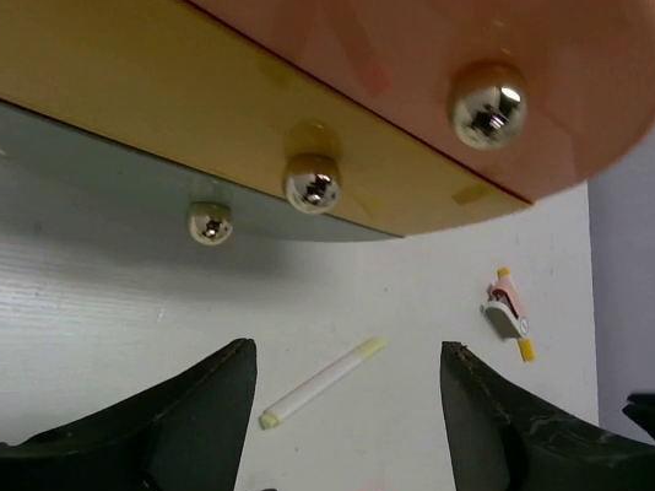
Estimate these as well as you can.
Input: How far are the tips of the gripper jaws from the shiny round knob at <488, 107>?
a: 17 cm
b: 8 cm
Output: b
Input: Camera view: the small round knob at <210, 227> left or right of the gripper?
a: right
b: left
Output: b
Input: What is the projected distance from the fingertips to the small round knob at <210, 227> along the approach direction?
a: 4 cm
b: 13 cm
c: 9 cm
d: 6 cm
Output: c
